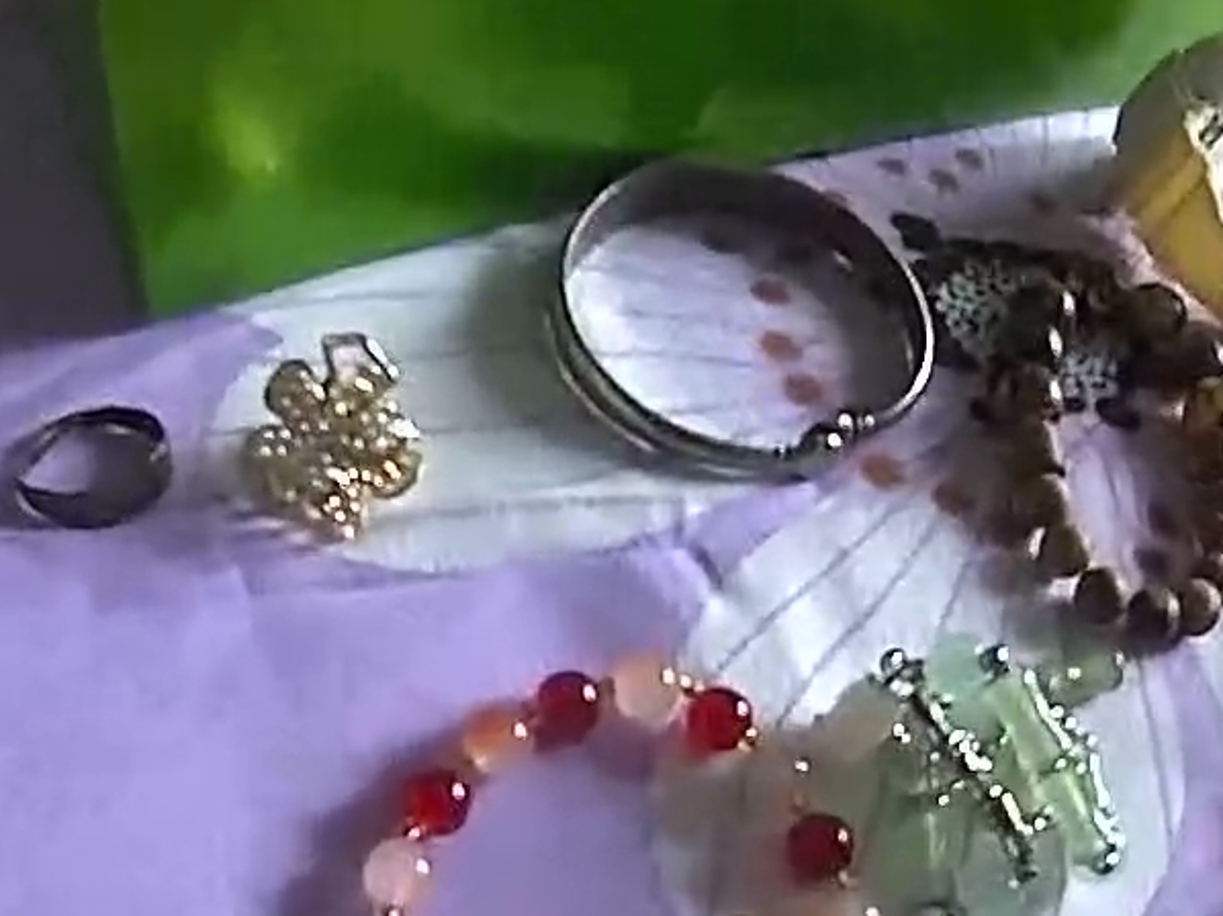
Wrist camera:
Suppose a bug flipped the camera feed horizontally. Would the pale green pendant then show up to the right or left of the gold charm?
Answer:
left
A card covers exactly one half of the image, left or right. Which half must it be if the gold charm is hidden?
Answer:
left
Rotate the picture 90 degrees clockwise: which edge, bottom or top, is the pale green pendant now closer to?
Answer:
bottom
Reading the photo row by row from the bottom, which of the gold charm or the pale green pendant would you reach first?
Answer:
the pale green pendant
